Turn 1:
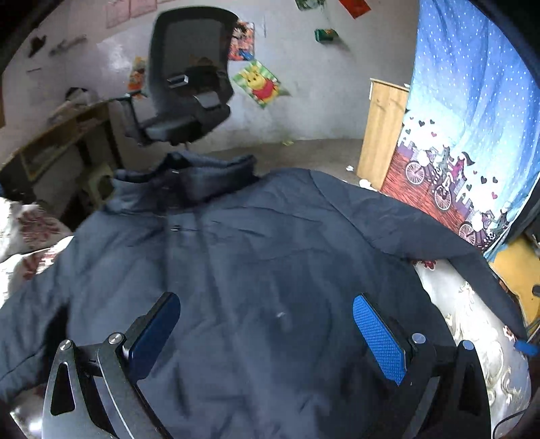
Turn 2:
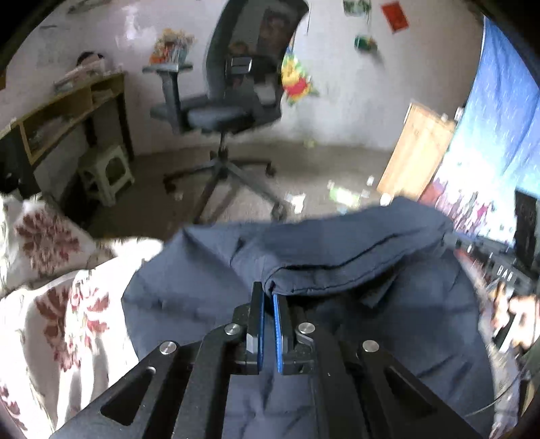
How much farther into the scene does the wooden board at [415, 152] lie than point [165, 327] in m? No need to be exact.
0.80 metres.
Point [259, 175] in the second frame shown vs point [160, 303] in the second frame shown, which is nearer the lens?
Point [160, 303] in the second frame shown.
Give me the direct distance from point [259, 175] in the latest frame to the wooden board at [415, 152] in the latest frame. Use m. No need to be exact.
1.02 metres.
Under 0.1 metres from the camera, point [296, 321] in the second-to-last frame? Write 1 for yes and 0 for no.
0
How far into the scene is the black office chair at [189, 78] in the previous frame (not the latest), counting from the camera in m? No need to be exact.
0.60 metres.
